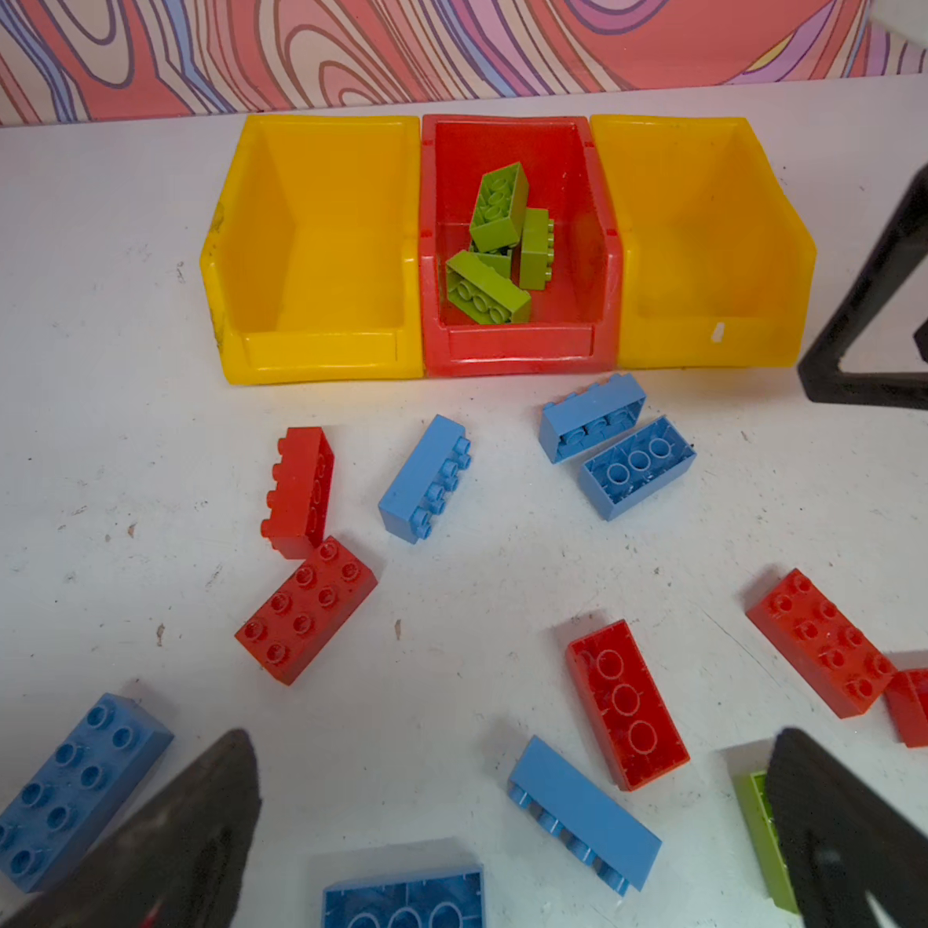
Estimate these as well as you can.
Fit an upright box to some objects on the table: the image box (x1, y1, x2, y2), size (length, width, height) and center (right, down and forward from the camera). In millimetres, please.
1. red toy brick: [567, 621, 689, 791], [64, 34, 22], [76, 110, 252] mm
2. red toy brick: [236, 538, 378, 685], [61, 35, 23], [-78, 71, 281] mm
3. red toy brick: [260, 427, 334, 560], [61, 27, 31], [-90, 18, 308] mm
4. blue toy brick: [378, 415, 471, 543], [65, 27, 32], [-19, 12, 308] mm
5. blue toy brick: [579, 417, 696, 521], [70, 37, 25], [103, 5, 311] mm

